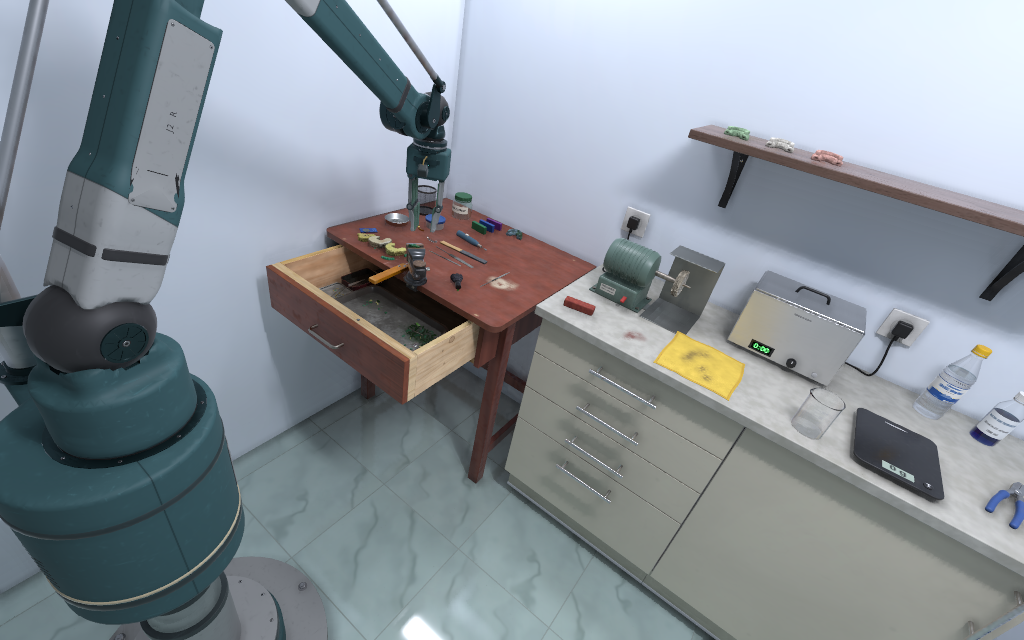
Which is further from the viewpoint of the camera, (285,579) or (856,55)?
(285,579)

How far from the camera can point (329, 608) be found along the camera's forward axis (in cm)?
140.6

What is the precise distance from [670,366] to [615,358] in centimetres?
14.8

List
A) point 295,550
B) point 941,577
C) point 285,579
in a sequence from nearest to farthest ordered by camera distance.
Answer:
point 941,577, point 285,579, point 295,550

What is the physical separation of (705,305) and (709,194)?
1.121 ft

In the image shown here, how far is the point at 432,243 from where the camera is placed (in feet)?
5.433

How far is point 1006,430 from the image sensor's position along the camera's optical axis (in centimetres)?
111.1

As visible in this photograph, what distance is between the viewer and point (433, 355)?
1.244 m

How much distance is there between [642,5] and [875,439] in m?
1.302

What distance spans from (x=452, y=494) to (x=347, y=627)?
551 millimetres

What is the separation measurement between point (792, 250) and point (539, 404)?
2.908ft

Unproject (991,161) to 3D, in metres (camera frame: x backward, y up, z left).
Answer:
(-1.049, 0.359, -1.088)

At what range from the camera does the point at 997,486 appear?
1031 mm

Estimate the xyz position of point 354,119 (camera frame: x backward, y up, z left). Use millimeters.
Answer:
(-1519, 658, 517)

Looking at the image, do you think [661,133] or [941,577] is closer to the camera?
[941,577]

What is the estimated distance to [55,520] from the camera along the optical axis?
0.625 m

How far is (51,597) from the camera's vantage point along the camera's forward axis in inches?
51.52

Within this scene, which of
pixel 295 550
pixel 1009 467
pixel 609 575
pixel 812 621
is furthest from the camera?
pixel 609 575

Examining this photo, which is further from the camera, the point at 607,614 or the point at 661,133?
the point at 607,614

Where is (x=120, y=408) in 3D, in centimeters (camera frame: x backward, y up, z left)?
(-64.3, -12.3, 54.4)

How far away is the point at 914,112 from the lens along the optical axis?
109.3cm

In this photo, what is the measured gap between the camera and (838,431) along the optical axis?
1094 mm

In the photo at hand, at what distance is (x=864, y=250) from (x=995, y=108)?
0.378 metres
